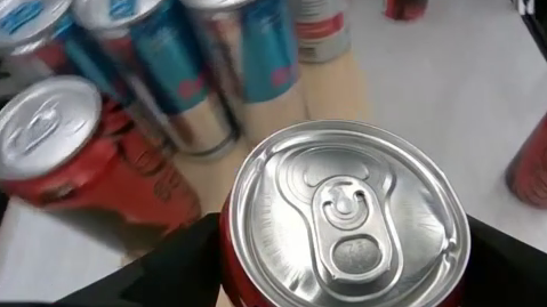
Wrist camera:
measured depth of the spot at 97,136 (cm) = 16.6
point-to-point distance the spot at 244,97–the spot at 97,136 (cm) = 8.9
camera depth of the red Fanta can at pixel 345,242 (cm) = 8.3
